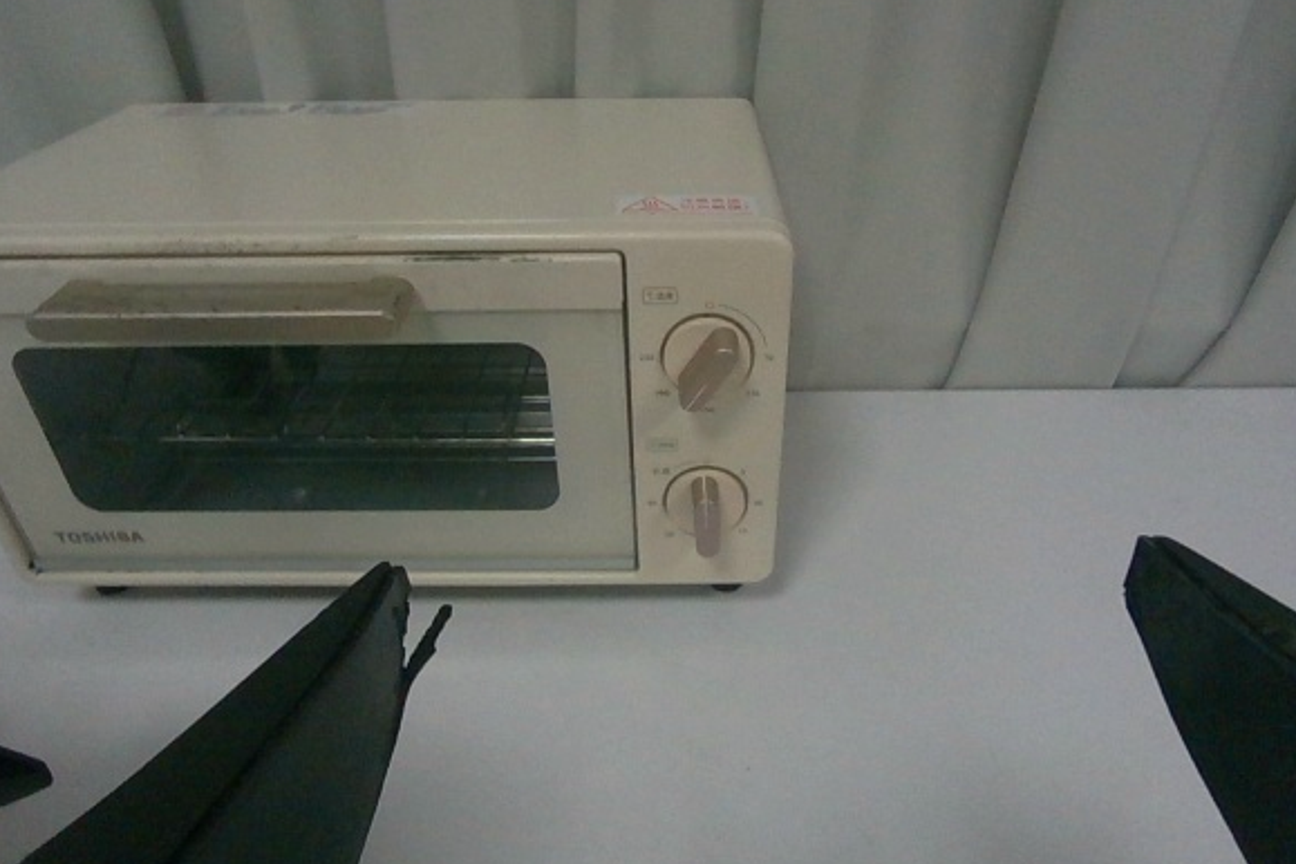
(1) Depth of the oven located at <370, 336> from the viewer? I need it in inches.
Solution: Roughly 12.5 in.
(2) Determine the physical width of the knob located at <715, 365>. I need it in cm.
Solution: Roughly 3.5 cm.
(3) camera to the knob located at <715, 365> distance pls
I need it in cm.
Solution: Roughly 34.7 cm.
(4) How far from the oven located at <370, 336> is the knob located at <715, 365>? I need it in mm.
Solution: Roughly 128 mm.
